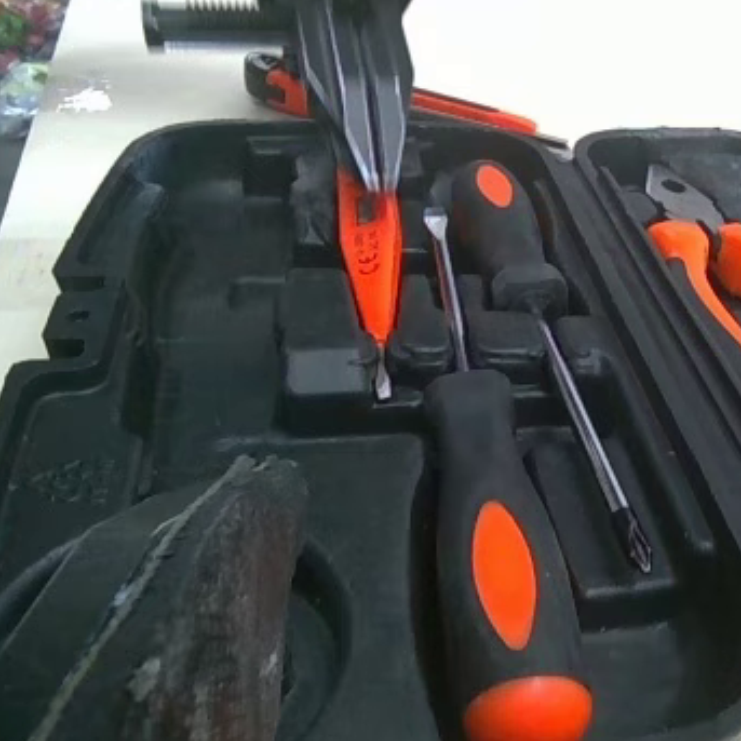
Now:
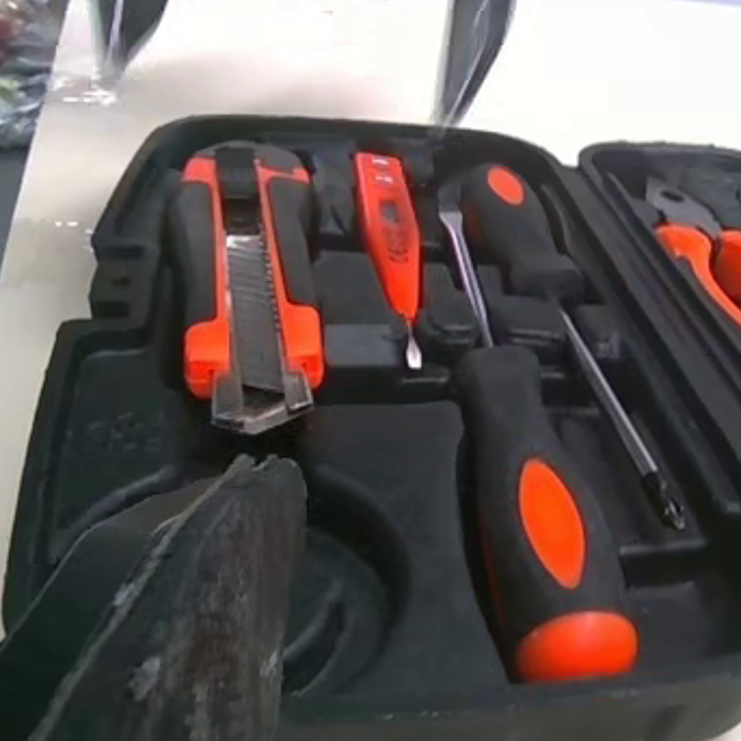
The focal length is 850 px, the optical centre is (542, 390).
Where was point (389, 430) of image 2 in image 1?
[345, 470]
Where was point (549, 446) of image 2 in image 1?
[511, 484]
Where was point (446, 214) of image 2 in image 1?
[431, 219]
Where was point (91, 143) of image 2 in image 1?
[80, 152]
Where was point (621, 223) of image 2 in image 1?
[611, 223]
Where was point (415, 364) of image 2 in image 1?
[384, 391]
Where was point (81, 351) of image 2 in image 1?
[30, 395]
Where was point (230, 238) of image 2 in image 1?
moved
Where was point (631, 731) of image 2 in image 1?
out of view
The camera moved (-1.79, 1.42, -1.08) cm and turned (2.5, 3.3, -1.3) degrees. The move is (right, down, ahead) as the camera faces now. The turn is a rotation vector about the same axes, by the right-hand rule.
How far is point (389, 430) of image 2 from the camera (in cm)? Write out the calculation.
Same point in image 1: (345, 470)
Lens distortion: small
Corrected for the turn = (345, 470) rotated by (-2.5, -3.3, 1.3) degrees = (289, 504)
Parallax in x = 289 − 389 = -100 px
Pixels from centre = 289 − 542 = -253 px
Depth = (focal length × move right − pixels from centre × move ahead) ÷ parallax = (850 × (-1.79) − (-253) × (-1.08)) ÷ (-100) = (-1521.5 − 273.24) ÷ (-100) = -1794.74 ÷ (-100) = 17.9 cm
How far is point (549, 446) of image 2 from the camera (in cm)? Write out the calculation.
Same point in image 1: (511, 484)
Lens distortion: small
Corrected for the turn = (511, 484) rotated by (-2.5, -3.3, 1.3) degrees = (459, 521)
Parallax in x = 459 − 549 = -90 px
Pixels from centre = 459 − 542 = -83 px
Depth = (focal length × move right − pixels from centre × move ahead) ÷ parallax = (850 × (-1.79) − (-83) × (-1.08)) ÷ (-90) = (-1521.5 − 89.64) ÷ (-90) = -1611.14 ÷ (-90) = 17.9 cm
